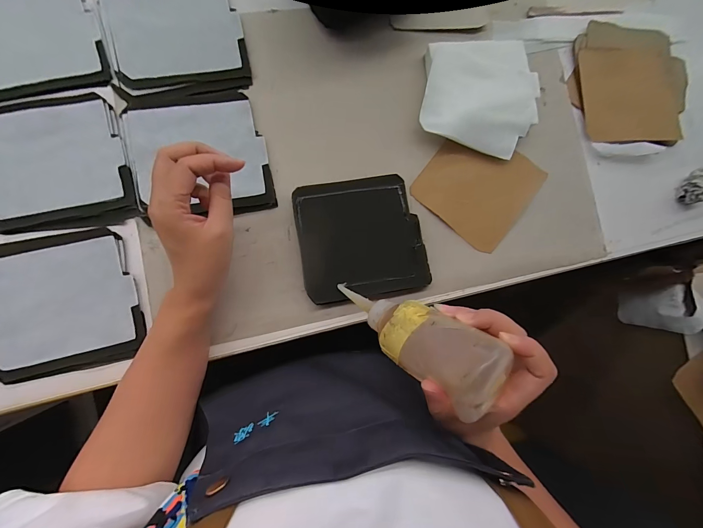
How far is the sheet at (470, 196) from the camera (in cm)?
38.8
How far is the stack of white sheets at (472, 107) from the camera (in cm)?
38.5
